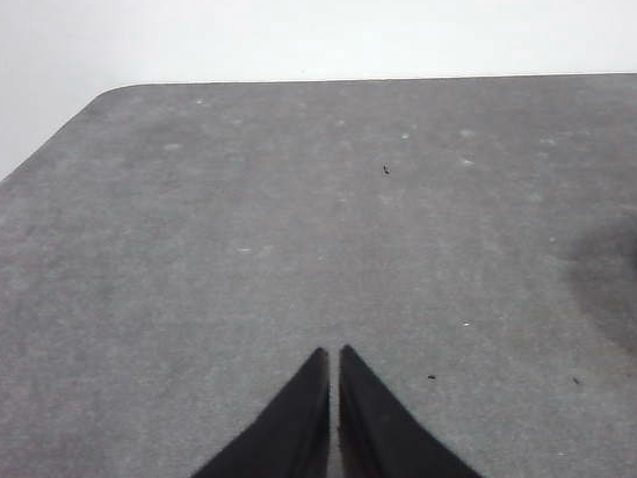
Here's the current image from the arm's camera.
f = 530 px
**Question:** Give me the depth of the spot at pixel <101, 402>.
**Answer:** 26.5cm

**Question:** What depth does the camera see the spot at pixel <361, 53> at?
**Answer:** 67.8cm

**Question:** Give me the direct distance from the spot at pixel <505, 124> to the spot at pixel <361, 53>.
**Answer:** 22.2cm

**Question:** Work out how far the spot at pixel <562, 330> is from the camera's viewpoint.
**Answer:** 29.5cm

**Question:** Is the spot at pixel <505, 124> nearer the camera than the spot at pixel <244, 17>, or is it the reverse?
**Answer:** the spot at pixel <505, 124>

